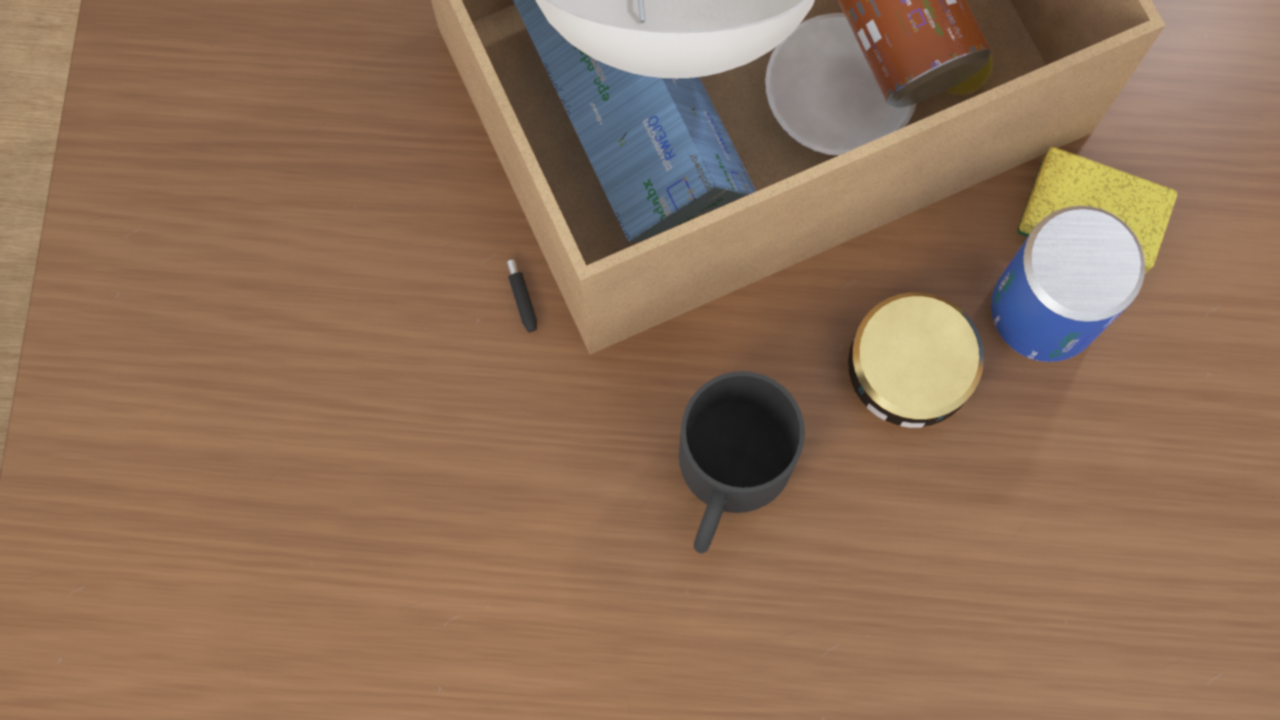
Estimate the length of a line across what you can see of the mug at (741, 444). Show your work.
Actual span: about 8.8 cm
Edge pixels: (728, 373), (753, 510)
Span in pixels = sqrt((753 - 728)^2 + (510 - 373)^2) = 139 px
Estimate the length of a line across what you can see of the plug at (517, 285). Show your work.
Actual span: about 5.2 cm
Edge pixels: (510, 259), (532, 331)
Span in pixels = sqrt((532 - 510)^2 + (331 - 259)^2) = 75 px
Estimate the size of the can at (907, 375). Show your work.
Actual span: about 8.8 cm
Edge pixels: (885, 420), (945, 300)
Span in pixels = sqrt((945 - 885)^2 + (420 - 300)^2) = 134 px
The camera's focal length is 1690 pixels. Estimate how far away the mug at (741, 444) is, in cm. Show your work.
Depth = focal length * actual span / span in pixels = 1690 * 8.8 / 139 = 107.0 cm
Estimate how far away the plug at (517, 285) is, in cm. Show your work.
Depth = focal length * actual span / span in pixels = 1690 * 5.2 / 75 = 117.2 cm
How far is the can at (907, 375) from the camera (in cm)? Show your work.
Depth = focal length * actual span / span in pixels = 1690 * 8.8 / 134 = 111.0 cm
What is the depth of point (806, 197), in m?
1.011
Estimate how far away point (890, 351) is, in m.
1.095
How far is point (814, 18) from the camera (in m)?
1.159
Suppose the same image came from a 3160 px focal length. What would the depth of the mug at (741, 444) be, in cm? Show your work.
Depth = focal length * actual span / span in pixels = 3160 * 8.8 / 139 = 200.1 cm
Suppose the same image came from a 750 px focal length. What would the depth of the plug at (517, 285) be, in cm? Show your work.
Depth = focal length * actual span / span in pixels = 750 * 5.2 / 75 = 52.0 cm
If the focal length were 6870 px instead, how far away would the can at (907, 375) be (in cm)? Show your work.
Depth = focal length * actual span / span in pixels = 6870 * 8.8 / 134 = 451.2 cm
